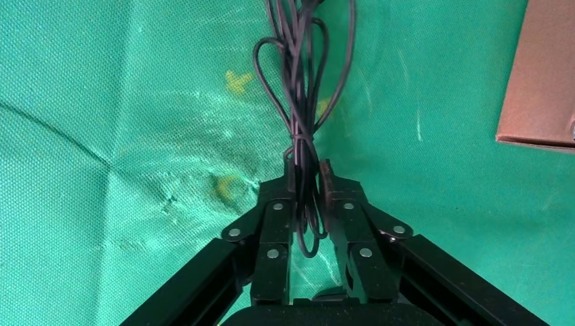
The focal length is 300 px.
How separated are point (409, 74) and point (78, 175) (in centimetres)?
20.8

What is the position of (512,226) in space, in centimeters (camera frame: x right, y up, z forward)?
(18.7, -5.0, 24.6)

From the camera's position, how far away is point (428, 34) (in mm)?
193

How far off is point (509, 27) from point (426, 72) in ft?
0.238

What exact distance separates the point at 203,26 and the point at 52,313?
0.185 metres

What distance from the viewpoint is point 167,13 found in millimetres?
155

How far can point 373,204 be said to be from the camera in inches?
8.19

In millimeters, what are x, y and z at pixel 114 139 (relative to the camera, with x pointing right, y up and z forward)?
(-96, 15, 160)

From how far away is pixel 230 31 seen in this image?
16.6 centimetres

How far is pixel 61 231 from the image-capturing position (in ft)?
0.533

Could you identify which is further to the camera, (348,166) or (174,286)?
(348,166)

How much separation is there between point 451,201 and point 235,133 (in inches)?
6.65

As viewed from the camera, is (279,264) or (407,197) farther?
(407,197)

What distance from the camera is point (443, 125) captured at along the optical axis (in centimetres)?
20.9

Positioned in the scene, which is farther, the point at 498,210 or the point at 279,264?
the point at 498,210

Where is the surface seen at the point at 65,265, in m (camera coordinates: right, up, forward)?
(-0.127, -0.056, 0.166)

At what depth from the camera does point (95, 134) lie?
15.7 centimetres

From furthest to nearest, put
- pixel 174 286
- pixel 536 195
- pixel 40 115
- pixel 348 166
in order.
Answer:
pixel 536 195 → pixel 348 166 → pixel 40 115 → pixel 174 286

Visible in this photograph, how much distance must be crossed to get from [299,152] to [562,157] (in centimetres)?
24.5

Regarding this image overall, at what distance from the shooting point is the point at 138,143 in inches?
6.46

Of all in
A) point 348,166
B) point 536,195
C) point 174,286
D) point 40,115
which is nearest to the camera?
point 174,286

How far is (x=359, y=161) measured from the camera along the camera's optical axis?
0.200m
